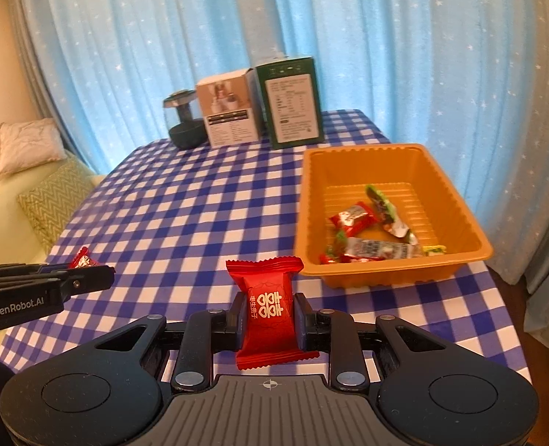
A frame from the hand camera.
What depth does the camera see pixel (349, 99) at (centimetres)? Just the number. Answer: 80.3
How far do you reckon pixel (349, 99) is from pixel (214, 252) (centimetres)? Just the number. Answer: 68.2
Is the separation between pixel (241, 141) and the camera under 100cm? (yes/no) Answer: Yes
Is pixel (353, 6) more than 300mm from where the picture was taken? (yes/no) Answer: Yes
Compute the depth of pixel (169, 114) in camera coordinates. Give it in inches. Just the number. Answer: 28.1
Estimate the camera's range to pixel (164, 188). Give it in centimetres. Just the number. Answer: 58.1
